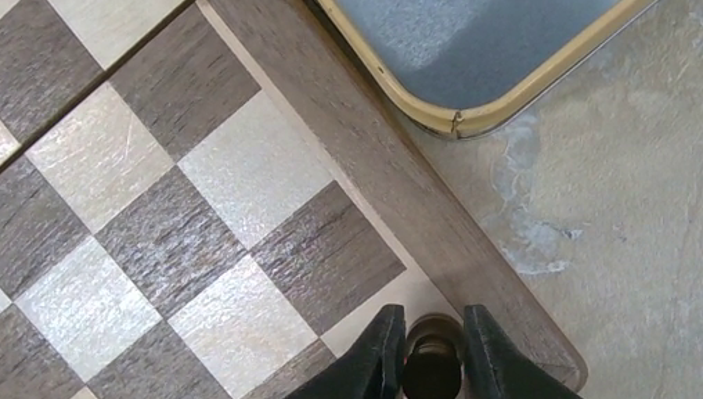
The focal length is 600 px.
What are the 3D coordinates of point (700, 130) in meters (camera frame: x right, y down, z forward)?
(0.103, -0.021, 0.167)

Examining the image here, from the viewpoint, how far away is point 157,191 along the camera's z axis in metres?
0.169

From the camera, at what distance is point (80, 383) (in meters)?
0.175

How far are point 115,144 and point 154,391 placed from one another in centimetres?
6.8

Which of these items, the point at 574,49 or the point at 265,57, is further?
the point at 265,57

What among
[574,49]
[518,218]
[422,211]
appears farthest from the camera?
[518,218]

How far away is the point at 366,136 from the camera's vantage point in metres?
0.159

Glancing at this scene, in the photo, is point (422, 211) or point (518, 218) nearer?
point (422, 211)

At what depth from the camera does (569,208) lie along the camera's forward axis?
17.4 centimetres

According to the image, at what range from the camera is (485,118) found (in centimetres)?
12.8

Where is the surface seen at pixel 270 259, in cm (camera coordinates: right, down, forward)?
(-2.1, 1.6, 16.4)

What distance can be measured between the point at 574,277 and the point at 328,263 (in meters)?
0.075

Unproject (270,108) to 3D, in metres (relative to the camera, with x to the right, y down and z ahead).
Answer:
(-0.020, -0.023, 0.163)

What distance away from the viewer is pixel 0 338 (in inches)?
7.05

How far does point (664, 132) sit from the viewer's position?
0.169 m

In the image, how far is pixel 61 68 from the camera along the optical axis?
17.3 cm

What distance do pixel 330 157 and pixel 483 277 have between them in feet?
0.167

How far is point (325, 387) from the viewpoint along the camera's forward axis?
0.091 m

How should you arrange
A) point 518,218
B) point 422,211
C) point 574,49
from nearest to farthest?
point 574,49 < point 422,211 < point 518,218

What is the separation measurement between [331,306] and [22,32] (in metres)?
0.108

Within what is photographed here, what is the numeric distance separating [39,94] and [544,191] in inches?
5.56

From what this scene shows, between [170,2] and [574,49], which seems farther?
[170,2]

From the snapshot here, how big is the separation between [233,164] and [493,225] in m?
0.076
